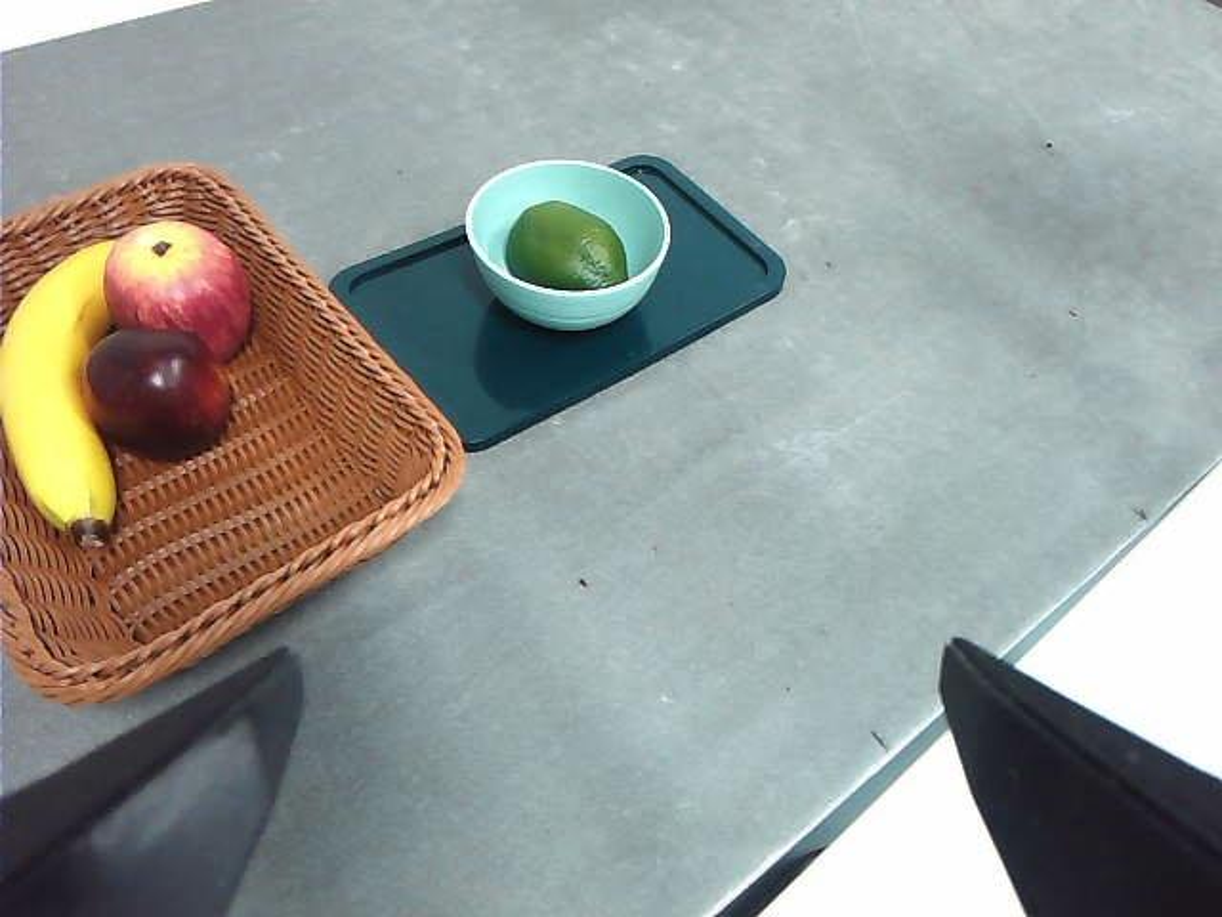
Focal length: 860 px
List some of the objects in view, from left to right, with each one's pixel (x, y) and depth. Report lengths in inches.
1. yellow banana: [63, 465]; 15.7 in
2. red apple: [157, 394]; 16.1 in
3. red apple: [172, 274]; 17.2 in
4. brown wicker basket: [329, 451]; 18.1 in
5. dark green tray: [493, 373]; 20.2 in
6. green avocado: [558, 245]; 19.9 in
7. light turquoise bowl: [623, 201]; 21.4 in

